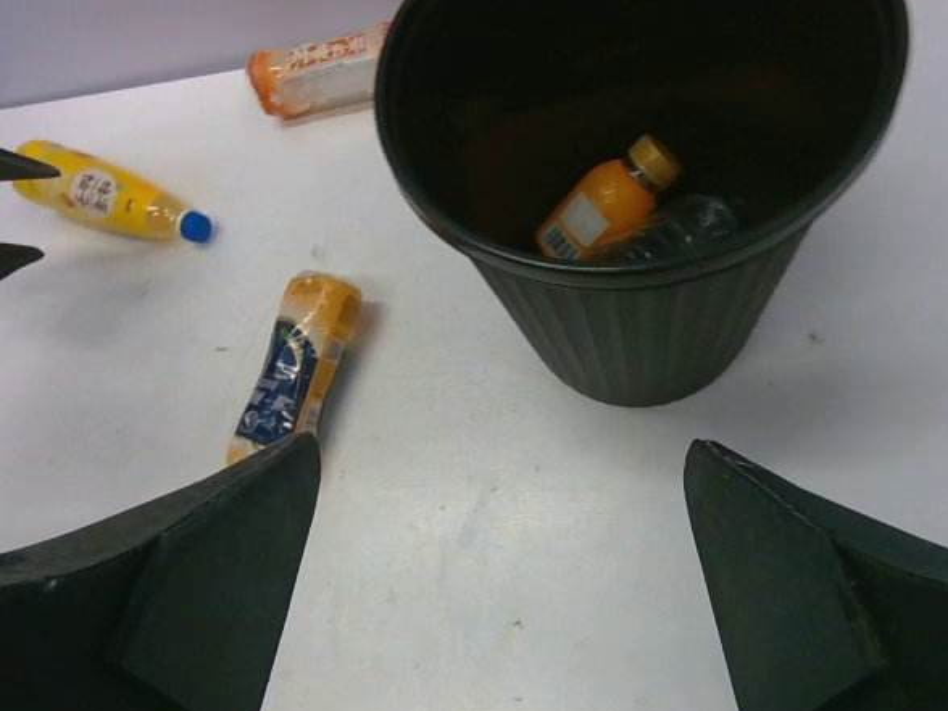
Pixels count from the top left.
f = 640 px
[request] For this image, determine the depth of the black bin @ [510, 89]. No need to be exact.
[reply] around 16 inches
[request] my fingertips and the small orange bottle @ [610, 202], less than 30 inches apart?
[reply] yep
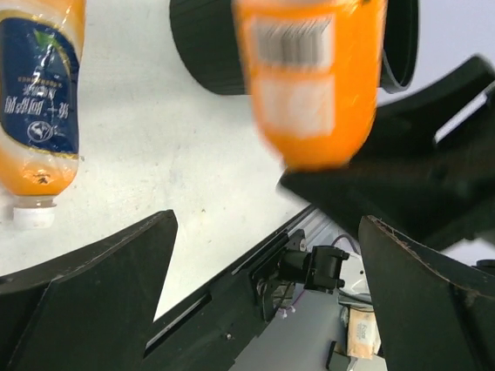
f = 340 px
[request] For this image, determine the depth of the dark blue label @ [39, 64]. No need to be exact.
[reply] around 11 inches
[request] my fingertips and the bottle @ [41, 1], less than 26 inches apart?
[reply] yep
